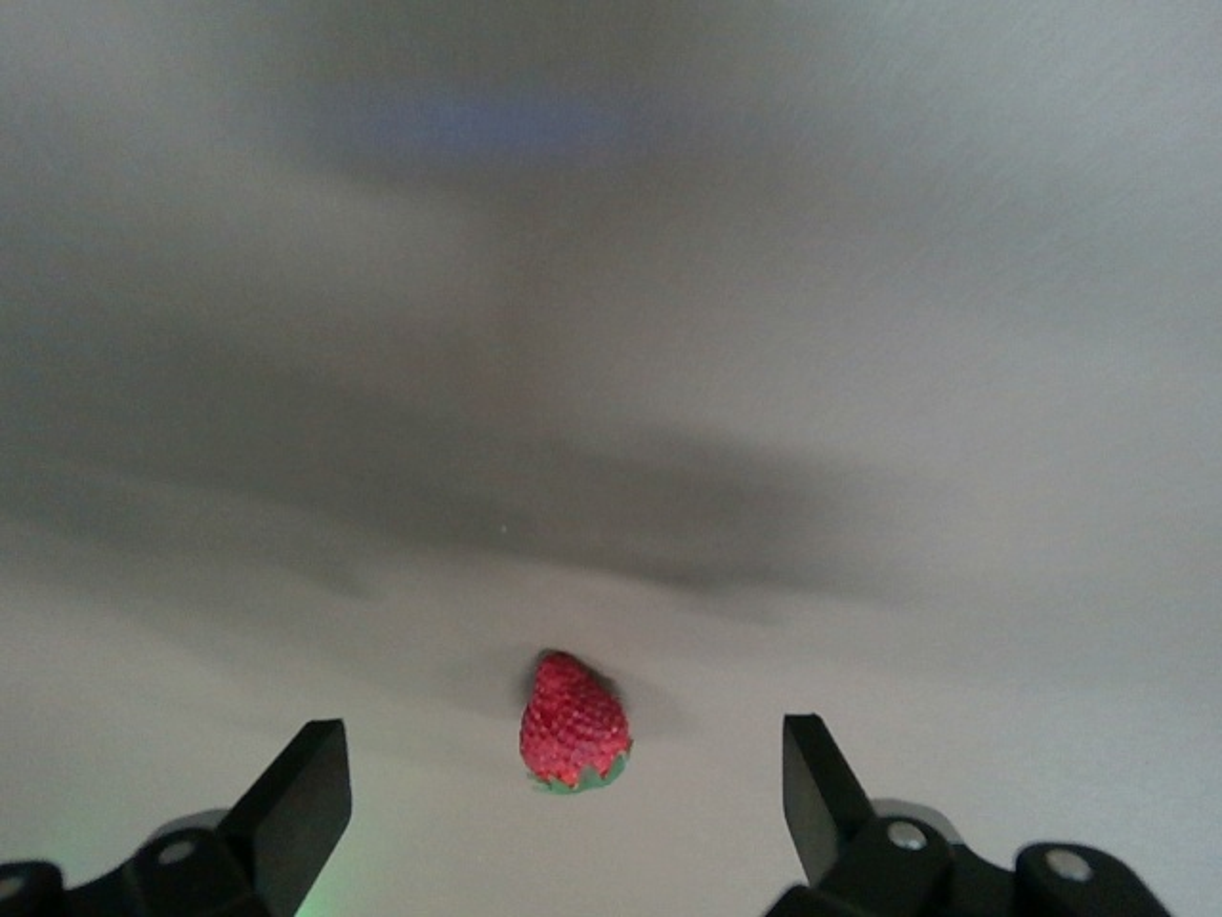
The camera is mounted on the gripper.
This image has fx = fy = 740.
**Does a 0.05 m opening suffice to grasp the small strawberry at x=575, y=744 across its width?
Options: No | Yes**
Yes

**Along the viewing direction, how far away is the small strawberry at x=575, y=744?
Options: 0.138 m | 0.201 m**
0.201 m

